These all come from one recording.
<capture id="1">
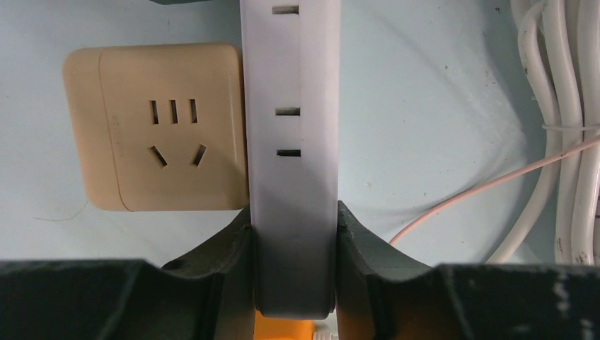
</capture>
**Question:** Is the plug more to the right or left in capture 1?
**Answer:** left

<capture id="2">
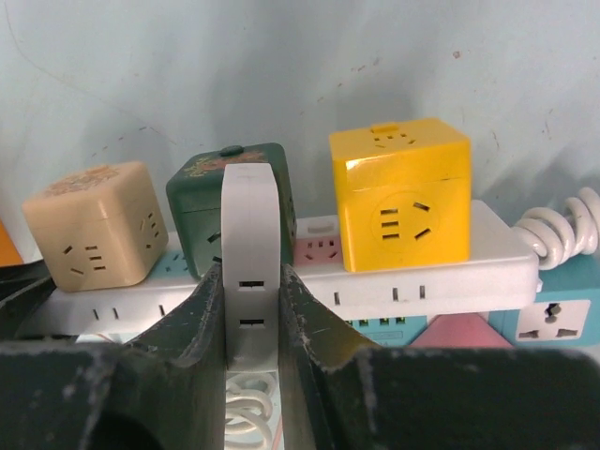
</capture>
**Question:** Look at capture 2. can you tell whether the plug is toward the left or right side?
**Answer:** left

